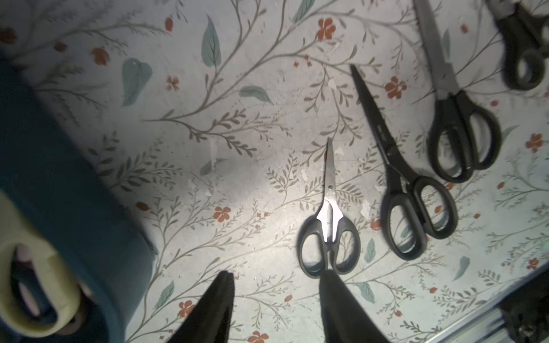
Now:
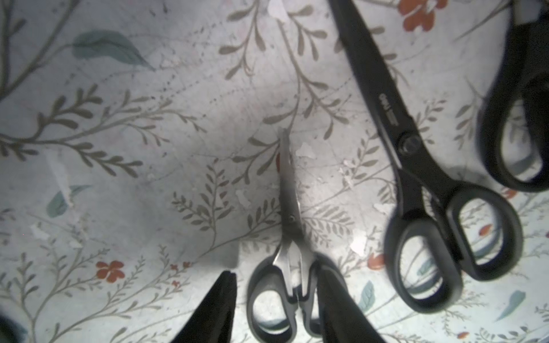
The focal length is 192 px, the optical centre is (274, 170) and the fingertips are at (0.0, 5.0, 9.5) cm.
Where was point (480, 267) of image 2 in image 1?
[436, 231]
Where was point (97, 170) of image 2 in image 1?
[233, 151]
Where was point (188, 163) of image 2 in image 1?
[279, 152]
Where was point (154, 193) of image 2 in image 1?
[258, 167]
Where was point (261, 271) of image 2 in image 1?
[308, 222]
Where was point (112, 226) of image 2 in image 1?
[231, 184]
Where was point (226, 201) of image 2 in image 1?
[295, 175]
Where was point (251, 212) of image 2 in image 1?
[307, 183]
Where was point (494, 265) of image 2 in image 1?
[445, 231]
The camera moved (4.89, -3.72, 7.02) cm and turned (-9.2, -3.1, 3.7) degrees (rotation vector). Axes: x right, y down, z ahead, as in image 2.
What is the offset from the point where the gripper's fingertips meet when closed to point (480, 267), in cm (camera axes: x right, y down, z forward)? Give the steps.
Match in image 1: (436, 231)
Lens distortion: small
Without the rotation = (436, 231) rotated by (9.2, 3.1, -3.7) degrees = (451, 190)
Parallax in y = 190 - 267 = -77 px
Pixels from centre = 190 - 170 = 20 px
Depth = (focal length * move down - pixels from centre * move ahead) / parallax = (192 * (-3.72) - 20 * 7.02) / (-77) = (-714.24 - 140.4) / (-77) = -854.64 / (-77) = 11.1 cm
Right of the camera ~ 12.0 cm
Down from the camera ~ 5.3 cm
From the fingertips = (right, down, depth) - fingertips = (12.0, 5.3, 11.1) - (0.0, 5.0, 9.5) = (12.0, 0.3, 1.6) cm
Is that point where the fingertips would close? no
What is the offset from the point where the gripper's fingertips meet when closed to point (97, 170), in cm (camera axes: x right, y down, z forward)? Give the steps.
Match in image 1: (233, 151)
Lens distortion: small
Without the rotation = (233, 151) rotated by (9.2, 3.1, -3.7) degrees = (241, 122)
Parallax in x = 241 - 97 = 144 px
Pixels from centre = 241 - 274 = -33 px
Depth = (focal length * move right - pixels from centre * move ahead) / parallax = (192 * 4.89 - (-33) * 7.02) / 144 = (938.88 - (-231.66)) / 144 = 1170.54 / 144 = 8.1 cm
Right of the camera = (x - centre x) * depth / focal length = (97 - 274) * 8.1 / 192 = -7.5 cm
Down from the camera = (y - centre y) * depth / focal length = (170 - 170) * 8.1 / 192 = 0.0 cm
From the fingertips = (right, down, depth) - fingertips = (-7.5, 0.0, 8.1) - (0.0, 5.0, 9.5) = (-7.5, -5.0, -1.4) cm
Is that point where the fingertips would close? no
